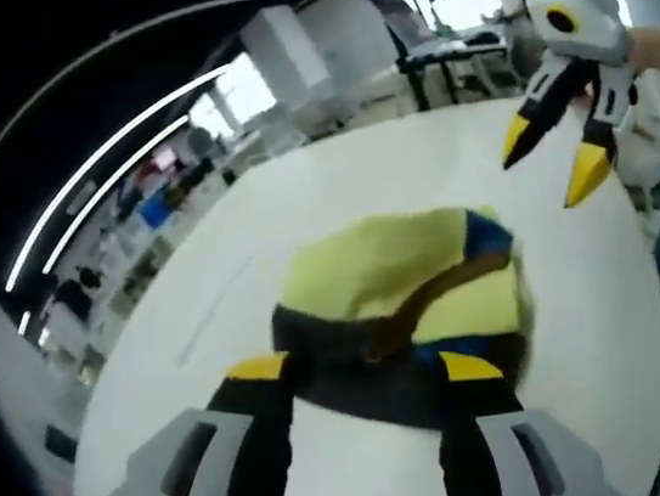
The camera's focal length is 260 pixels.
What's the distance to the spot at (353, 468) from the camera position? (Unit: inches) Answer: 5.5
In this image, which is closer: the spot at (204, 315) or the spot at (266, 240)? Answer: spot at (204, 315)
If I'm looking through this camera, how far away is the spot at (164, 293)? (Unit: inches) Answer: 24.4
Which is farther away in this picture, the spot at (563, 315) or the spot at (175, 212)? Answer: spot at (175, 212)
